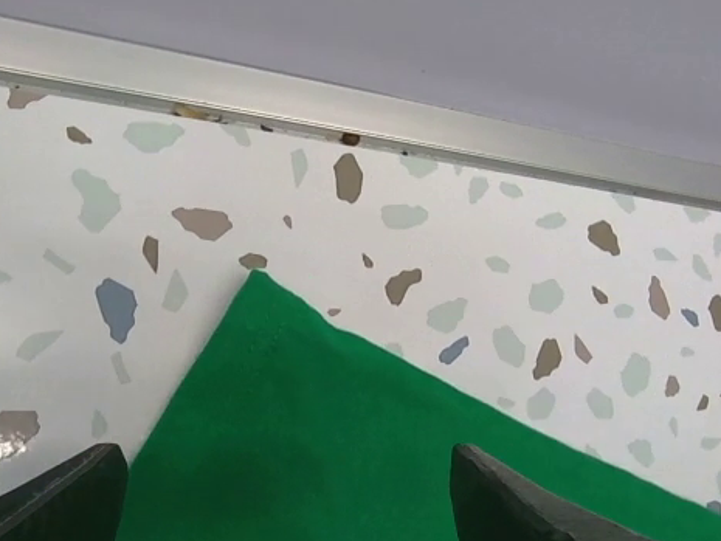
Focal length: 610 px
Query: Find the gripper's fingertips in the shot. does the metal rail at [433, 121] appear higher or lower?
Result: higher
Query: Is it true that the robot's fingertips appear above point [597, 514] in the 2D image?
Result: yes
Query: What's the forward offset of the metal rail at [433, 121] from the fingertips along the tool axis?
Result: 0.167 m
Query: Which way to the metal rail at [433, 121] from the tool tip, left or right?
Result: right
